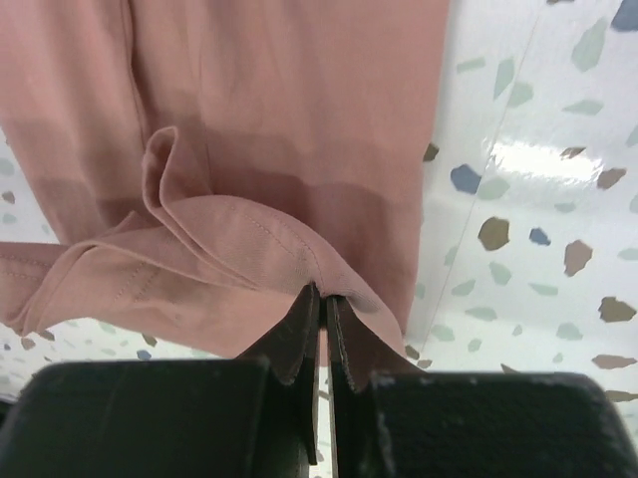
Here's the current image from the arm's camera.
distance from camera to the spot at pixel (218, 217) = 0.152 m.
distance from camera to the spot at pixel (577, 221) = 0.178 m.
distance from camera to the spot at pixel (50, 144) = 0.215 m.
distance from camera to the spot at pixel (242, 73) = 0.170 m.
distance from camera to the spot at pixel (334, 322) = 0.104 m.
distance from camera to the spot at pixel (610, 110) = 0.150 m.
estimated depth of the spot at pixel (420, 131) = 0.165 m.
